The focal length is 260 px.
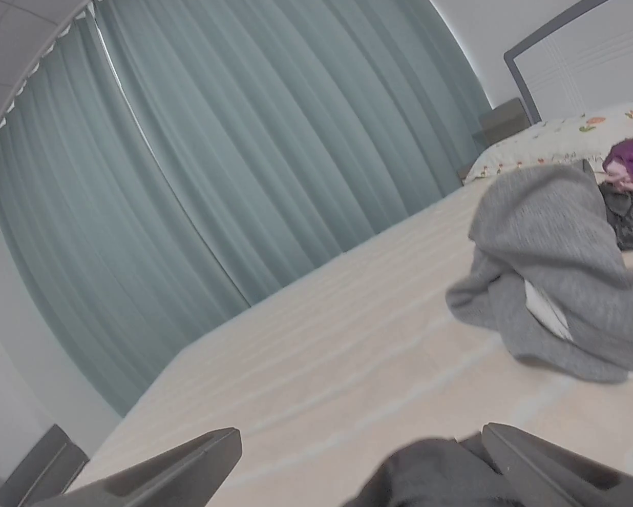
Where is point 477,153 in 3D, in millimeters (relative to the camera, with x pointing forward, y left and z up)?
(1304, -875, 596)

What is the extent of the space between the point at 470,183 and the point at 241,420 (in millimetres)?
1074

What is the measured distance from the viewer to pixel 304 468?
0.598 ft

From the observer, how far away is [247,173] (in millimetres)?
1338

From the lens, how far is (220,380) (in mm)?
508

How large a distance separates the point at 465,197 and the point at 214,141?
1195mm

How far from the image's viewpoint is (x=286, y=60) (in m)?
1.228

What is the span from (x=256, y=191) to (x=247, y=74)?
0.614m

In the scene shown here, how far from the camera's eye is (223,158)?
4.364ft

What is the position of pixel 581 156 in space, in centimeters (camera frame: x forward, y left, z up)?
(41.3, -57.7, 25.2)

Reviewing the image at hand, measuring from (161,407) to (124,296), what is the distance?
1.232 meters

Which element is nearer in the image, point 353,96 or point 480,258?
point 480,258

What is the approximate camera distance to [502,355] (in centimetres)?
17.4

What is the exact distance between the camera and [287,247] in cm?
139.0

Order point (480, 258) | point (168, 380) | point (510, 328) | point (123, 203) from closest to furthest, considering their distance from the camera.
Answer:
point (510, 328) → point (480, 258) → point (168, 380) → point (123, 203)

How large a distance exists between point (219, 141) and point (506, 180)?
4.551 feet

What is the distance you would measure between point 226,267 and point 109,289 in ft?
2.828

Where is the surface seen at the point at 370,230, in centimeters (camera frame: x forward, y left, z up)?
(135.0, -27.4, 11.8)

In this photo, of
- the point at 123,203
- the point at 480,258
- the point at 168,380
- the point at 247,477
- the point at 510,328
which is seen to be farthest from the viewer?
the point at 123,203

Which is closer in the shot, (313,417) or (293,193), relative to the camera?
(313,417)

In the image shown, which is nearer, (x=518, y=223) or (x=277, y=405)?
(x=518, y=223)

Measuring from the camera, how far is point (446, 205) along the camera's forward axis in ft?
2.700

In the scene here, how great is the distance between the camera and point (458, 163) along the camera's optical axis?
1.309 m
